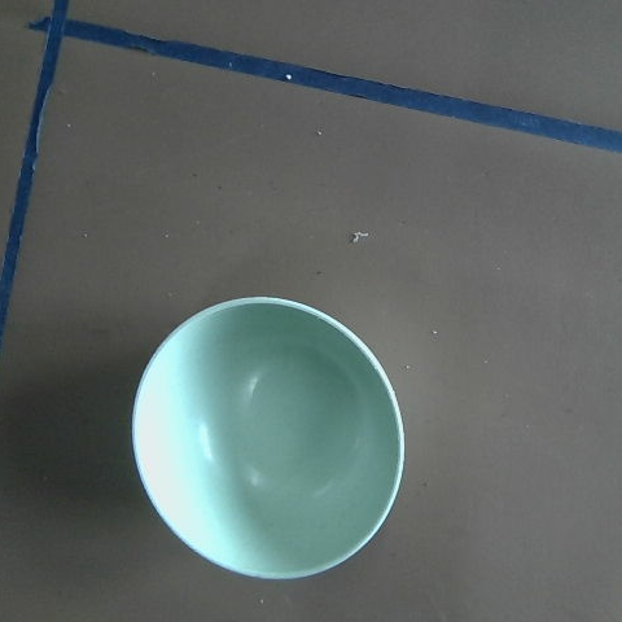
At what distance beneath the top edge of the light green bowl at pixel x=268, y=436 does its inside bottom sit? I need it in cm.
4
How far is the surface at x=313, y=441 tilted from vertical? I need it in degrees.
88
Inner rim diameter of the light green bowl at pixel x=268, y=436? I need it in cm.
13
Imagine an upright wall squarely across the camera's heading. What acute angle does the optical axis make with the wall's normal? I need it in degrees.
73
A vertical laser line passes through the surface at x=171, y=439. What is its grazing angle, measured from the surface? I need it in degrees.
33
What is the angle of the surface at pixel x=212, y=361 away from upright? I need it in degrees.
34
